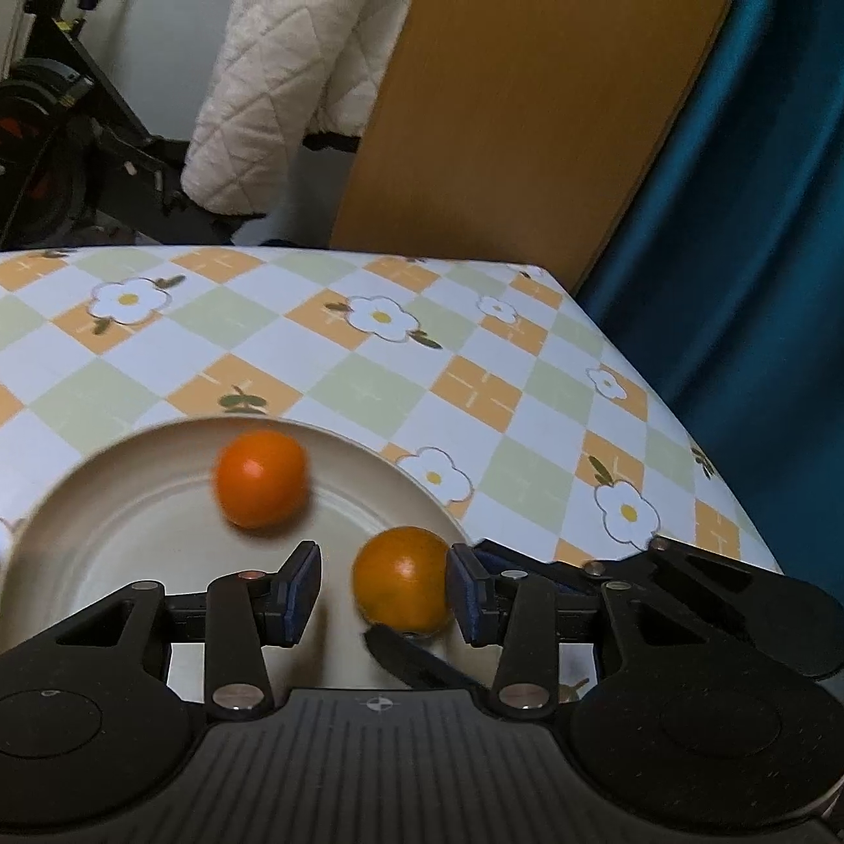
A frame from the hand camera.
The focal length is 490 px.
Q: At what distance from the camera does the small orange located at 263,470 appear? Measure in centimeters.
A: roughly 18.6cm
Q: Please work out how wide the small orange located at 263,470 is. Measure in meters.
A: roughly 0.040m
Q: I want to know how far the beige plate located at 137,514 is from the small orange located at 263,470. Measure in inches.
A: roughly 2.3in
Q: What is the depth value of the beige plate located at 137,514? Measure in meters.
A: roughly 0.184m
